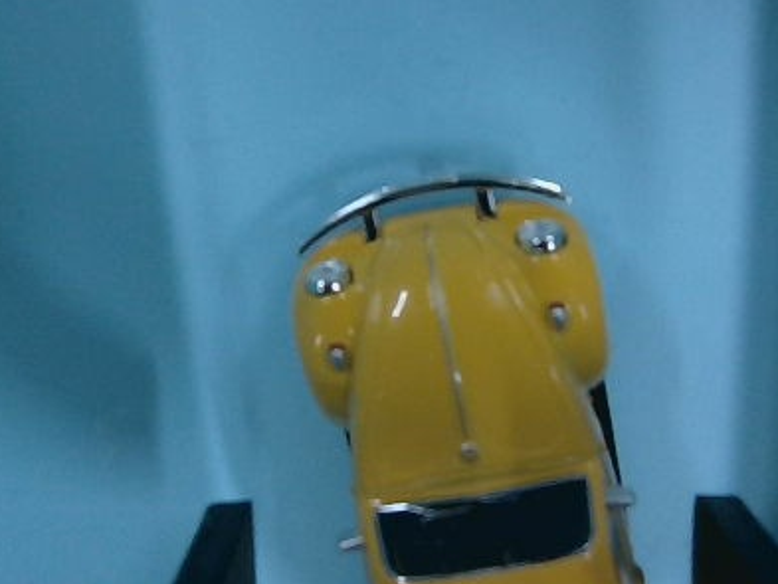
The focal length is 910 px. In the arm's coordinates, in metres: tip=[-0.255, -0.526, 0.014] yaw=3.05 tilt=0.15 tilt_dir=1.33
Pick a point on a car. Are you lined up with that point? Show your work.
Car: at (452, 339)
Where the gripper would land: (468, 509)
Offset right in the image ≈ -0.004 m
Offset up in the image ≈ 0.049 m
Image right, in the arm's axes = (cos(yaw), sin(yaw)) = (cos(3.05), sin(3.05)) = (-0.996, 0.091)
Image up, in the arm's axes = (-sin(yaw), cos(yaw)) = (-0.091, -0.996)
Move = offset right · image right + offset up · image up = -0.004 · (-0.996, 0.091) + 0.049 · (-0.091, -0.996) = (0.000, -0.049) m
Target = tip + move = (-0.255, -0.526) + (0.000, -0.049) = (-0.255, -0.575) m
Distance to move = √(0.000² + (-0.049)²) = 0.049 m
Lined up (within 0.02 m)? 0.049 ≥ 0.02, so no
